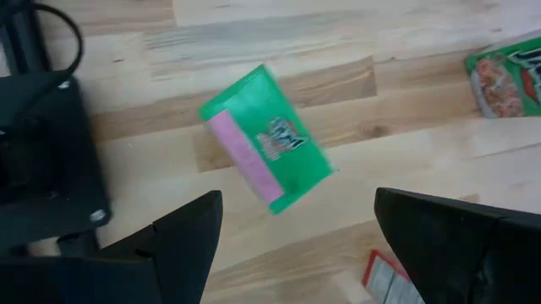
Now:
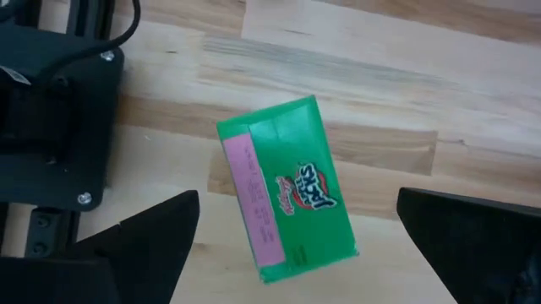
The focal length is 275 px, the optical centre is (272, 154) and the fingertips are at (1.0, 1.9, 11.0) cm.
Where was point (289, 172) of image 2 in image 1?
[264, 128]
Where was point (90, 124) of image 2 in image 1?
[74, 151]
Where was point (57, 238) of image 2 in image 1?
[87, 253]
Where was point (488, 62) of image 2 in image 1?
out of view
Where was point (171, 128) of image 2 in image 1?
[148, 130]
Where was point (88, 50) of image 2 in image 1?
[47, 85]
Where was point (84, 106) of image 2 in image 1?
[60, 137]
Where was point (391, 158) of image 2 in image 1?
[342, 91]
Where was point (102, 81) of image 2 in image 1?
[66, 109]
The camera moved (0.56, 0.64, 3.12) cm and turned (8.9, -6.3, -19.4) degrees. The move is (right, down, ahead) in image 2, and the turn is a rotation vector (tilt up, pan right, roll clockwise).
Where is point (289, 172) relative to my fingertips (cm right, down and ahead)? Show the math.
Same point in image 1: (264, 128)
Lens distortion: small
With the camera's turn undone = (264, 128) rotated by (-8.9, 6.3, 19.4) degrees = (296, 174)
Disparity in x = 296 − 289 = 7 px, too small to triangulate
Depth by eye ≈ 12.4 cm
Right of the camera = (x − centre x) × depth ÷ focal length = (289 − 272) × 12.4 ÷ 275 = 0.8 cm
Down from the camera = (y − centre y) × depth ÷ focal length = (172 − 154) × 12.4 ÷ 275 = 0.8 cm
From the fingertips = (right, down, depth) − fingertips = (0.8, 0.8, 12.4) − (1.0, 1.9, 11.0) = (-0.2, -1.1, 1.4) cm
Between the fingers? no
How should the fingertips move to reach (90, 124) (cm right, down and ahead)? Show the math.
Same point in image 1: (74, 151)
Lens distortion: small
With the camera's turn undone = (74, 151) rotated by (-8.9, 6.3, 19.4) degrees = (122, 136)
Disparity in x = 122 − 90 = 32 px
Pixels from centre = 122 − 272 = -150 px
Depth = (focal length × move right − pixels from centre × move ahead) ÷ disparity = (275 × 0.56 − (-150) × 3.12) ÷ 32 = (154 − (-468)) ÷ 32 = 622 ÷ 32 = 19.4 cm
Right of the camera ≈ -13.0 cm
Down from the camera ≈ -2.1 cm
From the fingertips = (right, down, depth) − fingertips = (-13.0, -2.1, 19.4) − (1.0, 1.9, 11.0) = (-14.0, -4.0, 8.4) cm
Between the fingers? no
